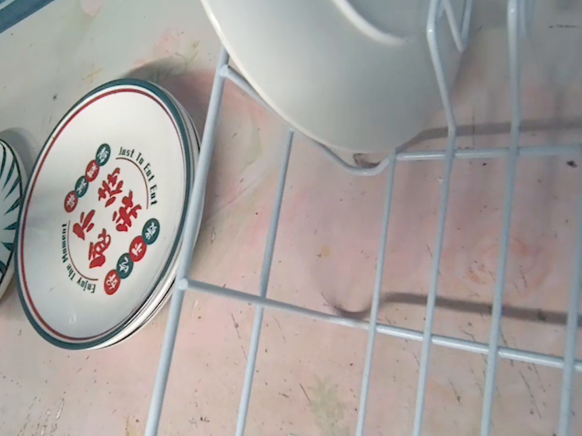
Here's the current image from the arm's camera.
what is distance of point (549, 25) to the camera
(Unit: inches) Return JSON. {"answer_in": 10}
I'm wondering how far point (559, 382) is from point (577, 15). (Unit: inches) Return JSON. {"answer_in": 6}
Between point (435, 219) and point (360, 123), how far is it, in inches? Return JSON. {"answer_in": 3}
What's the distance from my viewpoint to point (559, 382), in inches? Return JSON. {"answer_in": 8}
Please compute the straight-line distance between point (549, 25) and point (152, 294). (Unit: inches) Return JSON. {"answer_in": 10}
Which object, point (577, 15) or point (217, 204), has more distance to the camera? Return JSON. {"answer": "point (217, 204)"}
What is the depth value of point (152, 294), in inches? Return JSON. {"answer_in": 11}
